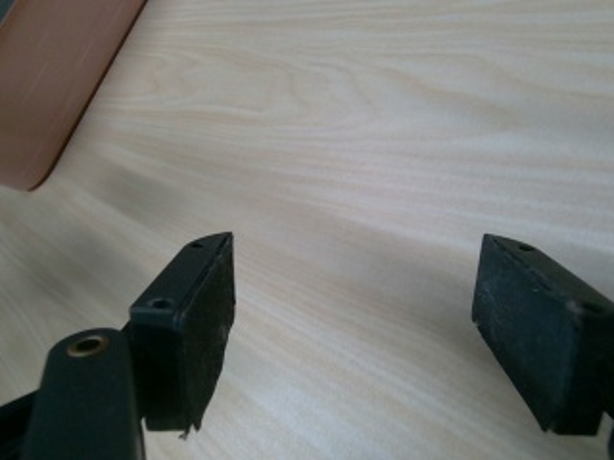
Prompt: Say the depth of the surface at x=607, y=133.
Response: about 12.6 centimetres

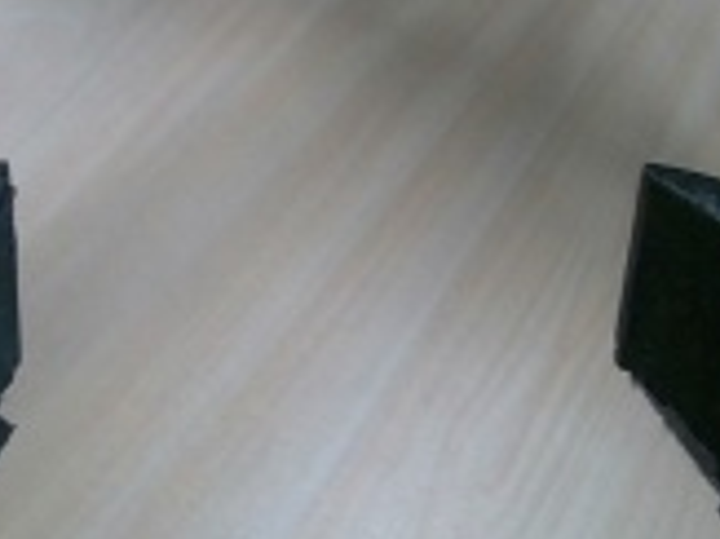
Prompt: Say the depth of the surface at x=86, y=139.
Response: about 23.7 centimetres

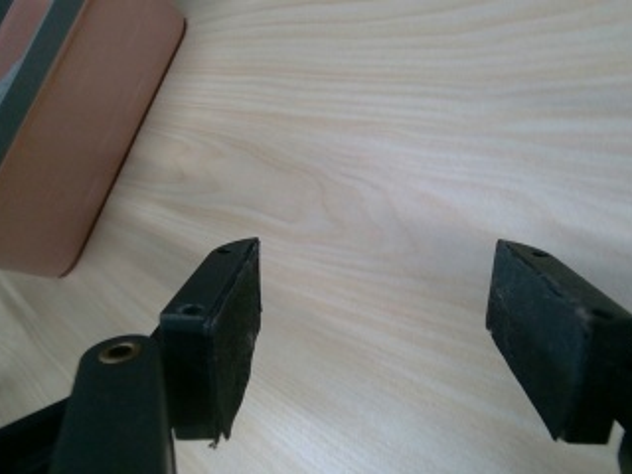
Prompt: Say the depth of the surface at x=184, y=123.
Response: about 31.7 centimetres

